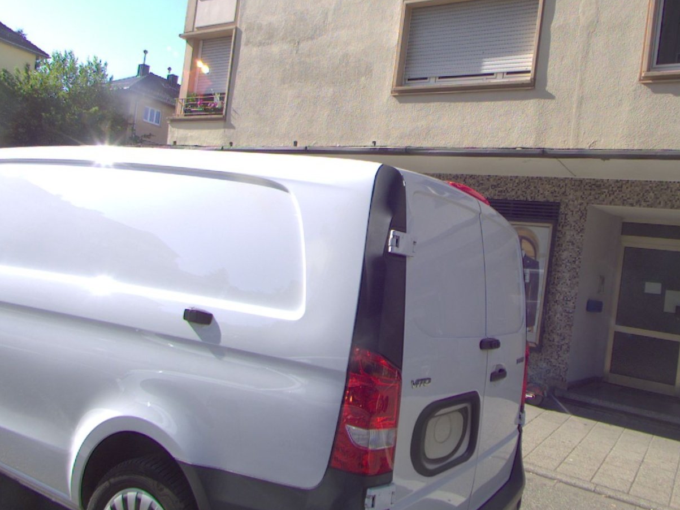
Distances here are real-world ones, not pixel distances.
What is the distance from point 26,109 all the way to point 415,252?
1466 inches

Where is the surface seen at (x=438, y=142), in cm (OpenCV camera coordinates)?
(151, -166, 844)

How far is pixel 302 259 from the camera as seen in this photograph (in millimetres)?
1933

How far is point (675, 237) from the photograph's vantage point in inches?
300

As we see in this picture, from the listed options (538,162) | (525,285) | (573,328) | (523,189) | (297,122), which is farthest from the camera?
(297,122)

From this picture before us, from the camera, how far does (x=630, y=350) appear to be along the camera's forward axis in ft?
25.7

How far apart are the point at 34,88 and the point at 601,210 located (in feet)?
111

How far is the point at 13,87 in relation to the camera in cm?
3366

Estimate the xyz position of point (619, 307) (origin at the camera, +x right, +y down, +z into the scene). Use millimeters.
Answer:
(4156, 748, 7972)

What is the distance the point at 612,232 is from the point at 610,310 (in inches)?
43.8

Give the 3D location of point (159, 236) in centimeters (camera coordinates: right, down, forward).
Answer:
(-73, -7, 234)

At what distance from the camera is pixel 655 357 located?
765cm

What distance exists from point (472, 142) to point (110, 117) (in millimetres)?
45579

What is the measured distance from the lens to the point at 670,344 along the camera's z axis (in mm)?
7560

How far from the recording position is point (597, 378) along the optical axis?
7.91 metres

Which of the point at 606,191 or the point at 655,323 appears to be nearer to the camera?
the point at 606,191

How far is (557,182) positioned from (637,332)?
2.49m

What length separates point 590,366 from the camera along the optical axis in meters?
7.73

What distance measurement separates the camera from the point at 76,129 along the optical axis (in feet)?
110

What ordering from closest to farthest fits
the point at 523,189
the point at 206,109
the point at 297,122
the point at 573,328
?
1. the point at 573,328
2. the point at 523,189
3. the point at 297,122
4. the point at 206,109

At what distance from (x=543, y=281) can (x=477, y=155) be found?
4190 mm

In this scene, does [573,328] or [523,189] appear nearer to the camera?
[573,328]

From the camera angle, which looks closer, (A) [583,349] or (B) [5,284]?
(B) [5,284]
